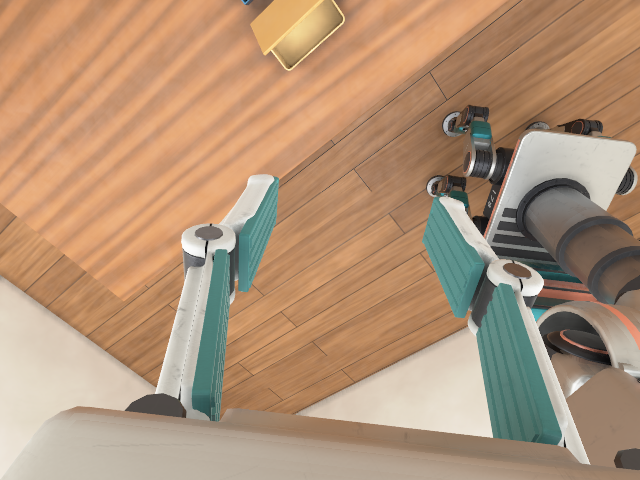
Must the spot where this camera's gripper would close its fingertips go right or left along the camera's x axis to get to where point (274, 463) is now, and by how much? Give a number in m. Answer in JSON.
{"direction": "left", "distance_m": 0.020}

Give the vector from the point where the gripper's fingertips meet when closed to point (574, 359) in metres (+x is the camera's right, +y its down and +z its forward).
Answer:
(0.284, 0.146, 0.288)

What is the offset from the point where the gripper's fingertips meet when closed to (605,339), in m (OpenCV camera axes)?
(0.314, 0.121, 0.279)

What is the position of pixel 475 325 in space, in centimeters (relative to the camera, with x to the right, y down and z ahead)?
(5.4, 3.0, 13.6)

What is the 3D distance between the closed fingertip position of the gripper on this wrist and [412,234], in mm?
1665

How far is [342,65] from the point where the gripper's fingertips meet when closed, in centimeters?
69.7

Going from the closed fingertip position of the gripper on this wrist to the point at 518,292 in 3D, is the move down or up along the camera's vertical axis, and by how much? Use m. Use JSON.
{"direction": "down", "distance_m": 0.022}

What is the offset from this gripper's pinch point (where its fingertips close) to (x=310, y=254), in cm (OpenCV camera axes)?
(-6.0, 7.5, 169.0)

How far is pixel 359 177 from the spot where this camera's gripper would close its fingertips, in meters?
1.52

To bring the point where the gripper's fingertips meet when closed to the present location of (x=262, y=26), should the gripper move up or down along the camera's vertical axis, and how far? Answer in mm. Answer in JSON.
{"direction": "up", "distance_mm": 364}

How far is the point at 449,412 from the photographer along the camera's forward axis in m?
1.75

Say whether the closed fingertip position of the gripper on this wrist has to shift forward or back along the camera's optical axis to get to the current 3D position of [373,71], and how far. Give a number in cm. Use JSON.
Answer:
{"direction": "forward", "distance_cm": 61.0}

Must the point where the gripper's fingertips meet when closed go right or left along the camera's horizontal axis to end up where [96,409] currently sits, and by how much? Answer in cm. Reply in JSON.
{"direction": "left", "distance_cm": 4.4}

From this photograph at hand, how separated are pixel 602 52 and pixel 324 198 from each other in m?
1.15

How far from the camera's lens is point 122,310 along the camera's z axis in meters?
2.08

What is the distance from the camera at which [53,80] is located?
2.679 ft

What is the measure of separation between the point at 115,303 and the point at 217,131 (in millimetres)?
1585

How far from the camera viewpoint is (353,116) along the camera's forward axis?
82.6cm

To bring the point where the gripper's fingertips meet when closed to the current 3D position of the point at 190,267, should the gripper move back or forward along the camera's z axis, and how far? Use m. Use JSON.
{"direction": "back", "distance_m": 0.050}

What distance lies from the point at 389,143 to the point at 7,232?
6.029ft
